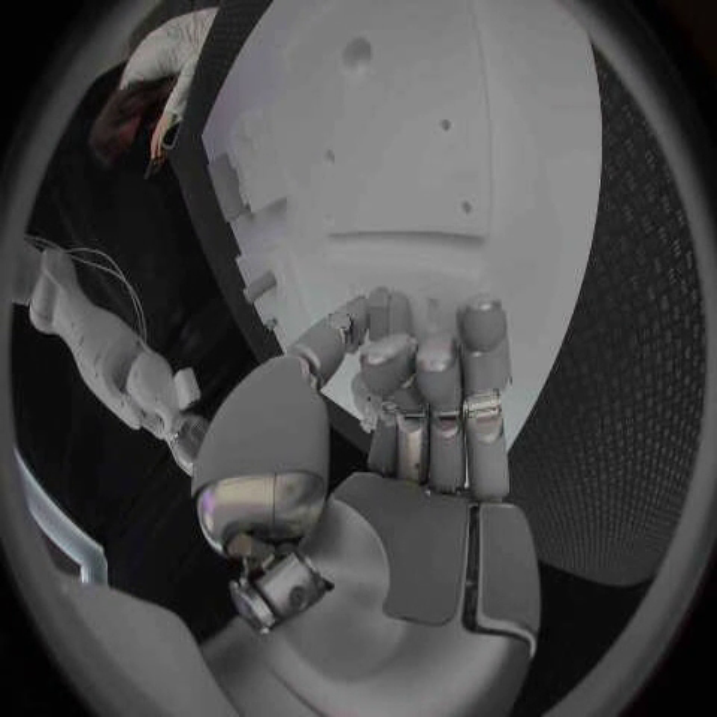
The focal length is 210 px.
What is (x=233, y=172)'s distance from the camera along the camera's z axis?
151 millimetres

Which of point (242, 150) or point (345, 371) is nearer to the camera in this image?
point (242, 150)

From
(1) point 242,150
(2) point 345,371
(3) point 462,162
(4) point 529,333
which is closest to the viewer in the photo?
(3) point 462,162

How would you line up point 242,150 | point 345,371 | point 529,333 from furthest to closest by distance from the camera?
point 345,371, point 242,150, point 529,333

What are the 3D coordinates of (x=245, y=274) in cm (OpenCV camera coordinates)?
(-17.5, -10.3, 26.8)

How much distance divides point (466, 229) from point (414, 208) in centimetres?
2.7

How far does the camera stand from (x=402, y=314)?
0.118 metres

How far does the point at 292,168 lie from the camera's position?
0.125 meters

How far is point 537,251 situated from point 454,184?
0.043 meters

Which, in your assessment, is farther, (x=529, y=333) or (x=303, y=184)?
(x=303, y=184)

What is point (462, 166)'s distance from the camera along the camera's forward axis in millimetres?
64

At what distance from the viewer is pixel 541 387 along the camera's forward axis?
94 mm

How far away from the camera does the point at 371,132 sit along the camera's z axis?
0.077 metres

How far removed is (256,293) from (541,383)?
0.250m

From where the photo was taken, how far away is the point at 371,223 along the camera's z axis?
0.108m

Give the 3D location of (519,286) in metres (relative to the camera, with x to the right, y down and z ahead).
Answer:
(0.076, -0.028, 0.079)

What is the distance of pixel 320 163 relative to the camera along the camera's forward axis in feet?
0.344

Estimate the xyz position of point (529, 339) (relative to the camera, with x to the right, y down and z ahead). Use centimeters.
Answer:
(9.0, -0.9, 8.8)

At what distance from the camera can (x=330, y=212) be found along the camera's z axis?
0.123 m

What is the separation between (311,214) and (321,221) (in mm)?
19

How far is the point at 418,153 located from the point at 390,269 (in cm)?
5.7

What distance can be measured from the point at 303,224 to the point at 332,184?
55 mm

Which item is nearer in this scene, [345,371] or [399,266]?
[399,266]
